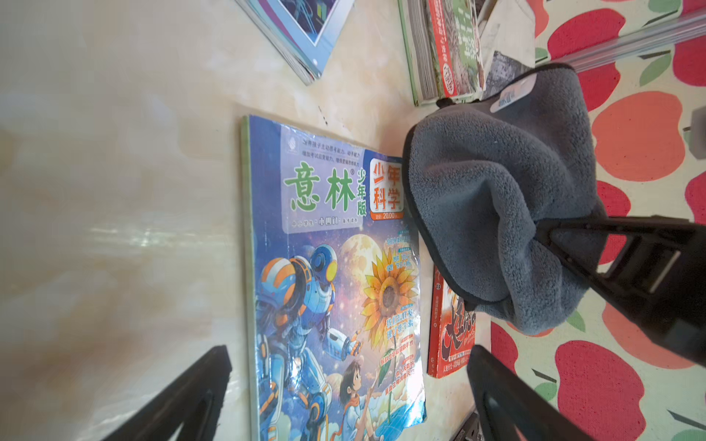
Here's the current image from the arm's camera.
The in-plane displacement between the gripper axis and the grey cloth located at (501, 170) amounts to 11.1cm to the right and 3.5cm up.
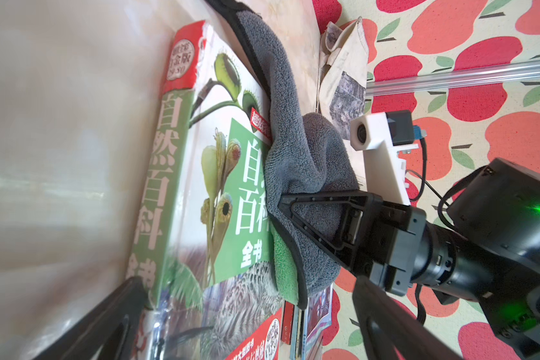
The in-plane displacement between the gripper axis and the grey cloth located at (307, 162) amounts to 5.1cm to the right and 0.4cm up.
